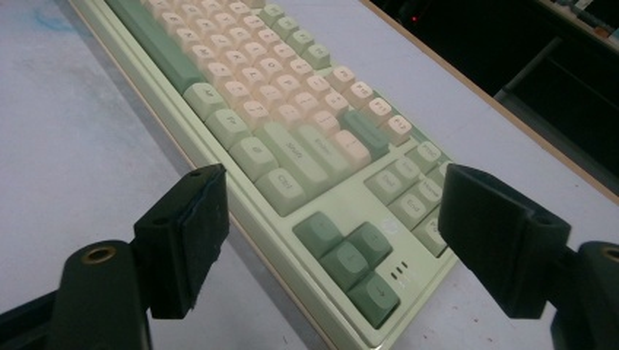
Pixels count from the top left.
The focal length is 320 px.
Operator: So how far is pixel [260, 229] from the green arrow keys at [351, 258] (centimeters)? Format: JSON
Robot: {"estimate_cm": 4.4}
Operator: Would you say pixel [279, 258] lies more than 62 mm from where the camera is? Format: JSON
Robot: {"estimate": true}
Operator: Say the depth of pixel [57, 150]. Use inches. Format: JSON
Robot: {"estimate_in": 6.1}
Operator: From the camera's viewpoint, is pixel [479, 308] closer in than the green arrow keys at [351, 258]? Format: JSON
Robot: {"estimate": false}
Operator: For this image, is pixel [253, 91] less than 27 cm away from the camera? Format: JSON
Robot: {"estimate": true}
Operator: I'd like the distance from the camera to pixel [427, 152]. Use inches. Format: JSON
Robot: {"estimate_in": 8.2}
